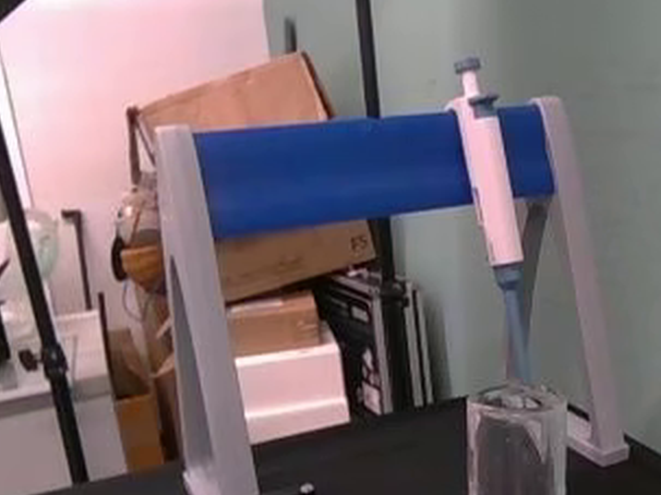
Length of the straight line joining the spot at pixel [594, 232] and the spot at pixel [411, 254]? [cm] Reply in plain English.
It's about 70 cm.
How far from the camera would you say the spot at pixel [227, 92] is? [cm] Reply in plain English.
About 179 cm.
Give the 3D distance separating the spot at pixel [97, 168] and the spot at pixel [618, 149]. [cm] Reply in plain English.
~188 cm
